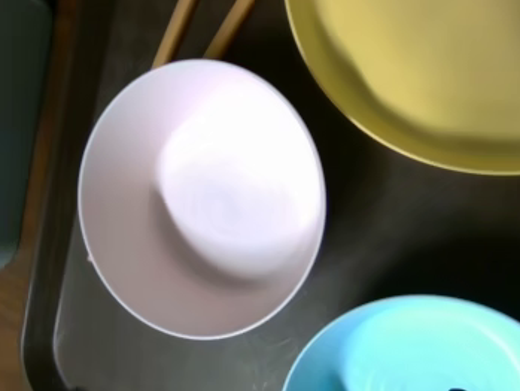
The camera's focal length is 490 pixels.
- How far are the yellow plate at 502,79 and the white bowl at 201,194 from each other?
a) 11 cm
b) 8 cm
c) 15 cm
d) 5 cm
- c) 15 cm
- The white bowl at 201,194 less wide than 6 cm?
a) Yes
b) No
- b) No
- What's the camera's distance to the yellow plate?
a) 20 cm
b) 68 cm
c) 37 cm
- a) 20 cm
